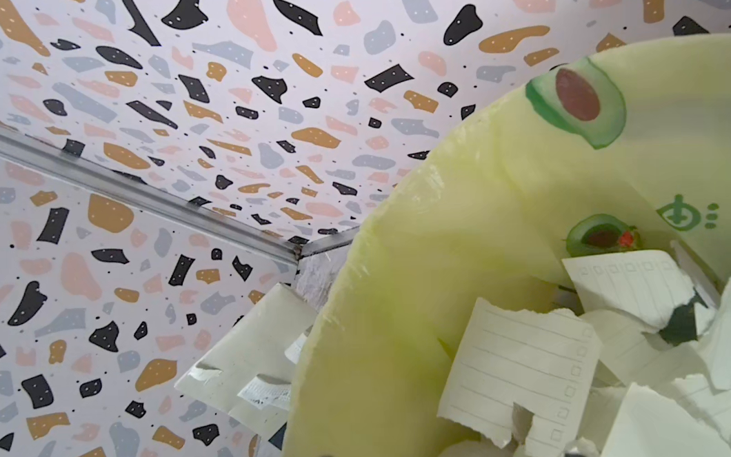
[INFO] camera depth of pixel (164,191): 0.862 metres
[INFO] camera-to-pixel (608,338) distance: 0.222 metres
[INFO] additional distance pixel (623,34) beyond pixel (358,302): 0.139 metres
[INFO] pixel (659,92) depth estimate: 0.145 metres
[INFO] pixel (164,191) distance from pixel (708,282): 0.834 metres
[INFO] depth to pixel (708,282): 0.191 metres
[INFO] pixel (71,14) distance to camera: 0.519 metres
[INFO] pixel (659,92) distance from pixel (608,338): 0.127 metres
